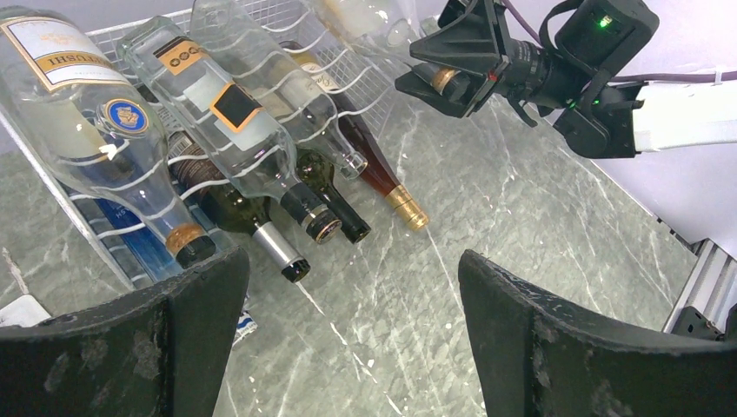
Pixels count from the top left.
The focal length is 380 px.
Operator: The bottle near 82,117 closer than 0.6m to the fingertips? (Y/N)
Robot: Y.
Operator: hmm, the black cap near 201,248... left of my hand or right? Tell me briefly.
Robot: The black cap near 201,248? left.
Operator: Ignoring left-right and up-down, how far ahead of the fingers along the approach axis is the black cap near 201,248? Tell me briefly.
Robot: Roughly 0.07m ahead of the tips.
